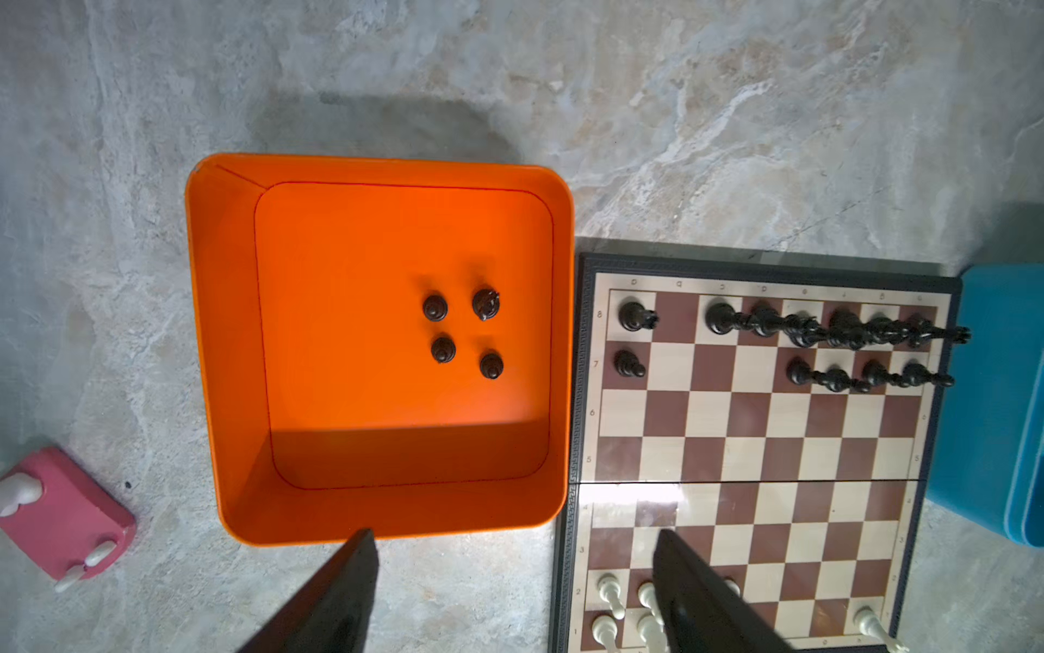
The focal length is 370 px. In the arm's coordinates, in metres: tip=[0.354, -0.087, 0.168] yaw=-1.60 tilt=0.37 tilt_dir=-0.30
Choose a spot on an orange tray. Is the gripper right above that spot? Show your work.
Orange tray: pixel (356, 436)
Spot straight below the gripper: (487, 389)
Error right in the image ≈ -0.086 m
Error up in the image ≈ -0.028 m
Image right, in the arm's axes = (cos(yaw), sin(yaw)) = (cos(-1.60), sin(-1.60)) = (-0.029, -1.000)
Image up, in the arm's axes = (-sin(yaw), cos(yaw)) = (1.000, -0.029)
Move = error right · image right + error up · image up = -0.086 · (-0.029, -1.000) + (-0.028) · (1.000, -0.029) = (-0.026, 0.087) m
Target = tip + move = (0.354, -0.087) + (-0.026, 0.087) = (0.328, 0.000) m
Length of the move = √((-0.026)² + 0.087²) = 0.091 m
Lined up (within 0.02 m)? 0.091 ≥ 0.02, so no
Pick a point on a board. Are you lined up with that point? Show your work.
Board: pixel (781, 472)
Spot straight below the gripper: (487, 389)
Error right in the image ≈ 0.214 m
Error up in the image ≈ -0.062 m
Image right, in the arm's axes = (cos(yaw), sin(yaw)) = (cos(-1.60), sin(-1.60)) = (-0.029, -1.000)
Image up, in the arm's axes = (-sin(yaw), cos(yaw)) = (1.000, -0.029)
Move = error right · image right + error up · image up = 0.214 · (-0.029, -1.000) + (-0.062) · (1.000, -0.029) = (-0.068, -0.212) m
Target = tip + move = (0.354, -0.087) + (-0.068, -0.212) = (0.286, -0.299) m
Length of the move = √((-0.068)² + (-0.212)²) = 0.223 m
Lined up (within 0.02 m)? 0.223 ≥ 0.02, so no
